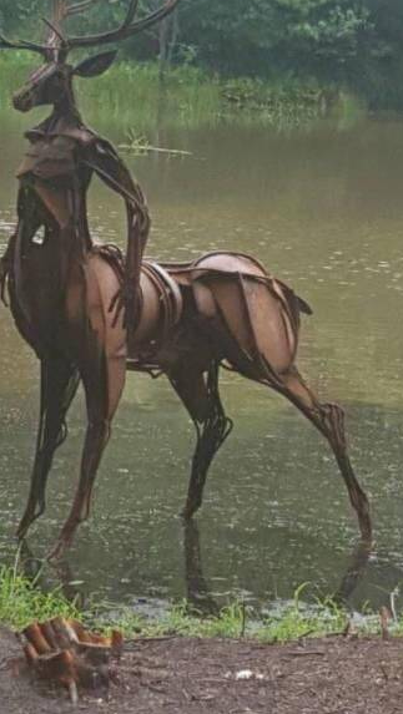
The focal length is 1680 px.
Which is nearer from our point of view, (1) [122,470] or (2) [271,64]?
(1) [122,470]

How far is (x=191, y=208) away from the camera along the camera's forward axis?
19.0 meters

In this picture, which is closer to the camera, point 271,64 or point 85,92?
point 85,92

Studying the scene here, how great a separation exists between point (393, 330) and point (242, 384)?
2.62m

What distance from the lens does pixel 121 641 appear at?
16.9 feet

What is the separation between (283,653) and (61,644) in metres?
0.88

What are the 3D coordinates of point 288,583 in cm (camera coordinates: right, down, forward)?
(37, 96, 712)

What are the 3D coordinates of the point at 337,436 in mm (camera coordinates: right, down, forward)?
(629, 369, 7779)

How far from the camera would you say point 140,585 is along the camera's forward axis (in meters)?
6.97

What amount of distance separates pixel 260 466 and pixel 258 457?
177mm

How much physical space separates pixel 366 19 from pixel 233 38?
4.20 m

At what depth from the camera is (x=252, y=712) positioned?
4.85 meters

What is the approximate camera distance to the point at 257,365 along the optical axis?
24.8ft

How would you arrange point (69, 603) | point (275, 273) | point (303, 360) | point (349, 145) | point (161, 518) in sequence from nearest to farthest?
1. point (69, 603)
2. point (161, 518)
3. point (303, 360)
4. point (275, 273)
5. point (349, 145)

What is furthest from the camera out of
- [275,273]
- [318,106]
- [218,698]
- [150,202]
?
[318,106]

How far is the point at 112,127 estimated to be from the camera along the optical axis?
27.0 meters

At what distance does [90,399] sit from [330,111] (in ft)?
101

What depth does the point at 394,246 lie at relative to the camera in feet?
59.3

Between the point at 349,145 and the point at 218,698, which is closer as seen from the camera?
the point at 218,698

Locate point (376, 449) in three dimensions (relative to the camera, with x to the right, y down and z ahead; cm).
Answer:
(97, 51, 937)

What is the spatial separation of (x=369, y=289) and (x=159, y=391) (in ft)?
16.6

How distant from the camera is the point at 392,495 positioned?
845cm

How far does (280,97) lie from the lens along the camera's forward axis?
3669 cm
